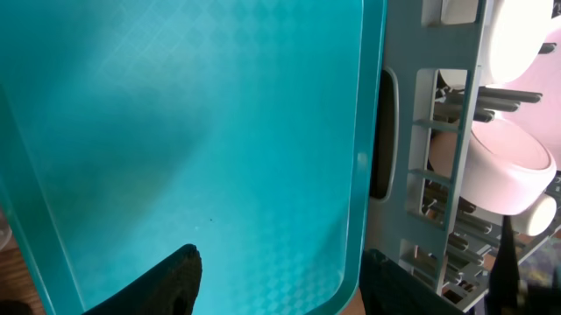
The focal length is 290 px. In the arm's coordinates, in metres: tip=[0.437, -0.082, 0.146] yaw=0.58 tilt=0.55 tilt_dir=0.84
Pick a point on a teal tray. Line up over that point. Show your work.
Teal tray: at (188, 117)
Going straight down, the gripper lands at: (179, 149)
Error right in the image: about 0.009 m
Error up in the image: about 0.024 m
Image right, in the arm's axes = (cos(yaw), sin(yaw)) = (cos(0.58), sin(0.58)) = (0.836, 0.548)
Image up, in the arm's axes = (-sin(yaw), cos(yaw)) = (-0.548, 0.836)
Move = error right * image right + error up * image up = 0.009 * (0.836, 0.548) + 0.024 * (-0.548, 0.836) = (-0.006, 0.025) m
Goal = tip + move = (0.437, -0.082) + (-0.006, 0.025) = (0.431, -0.057) m
Length of the move = sqrt((-0.006)^2 + 0.025^2) = 0.026 m
Already lined up (within 0.02 m)? 0.026 >= 0.02, so no
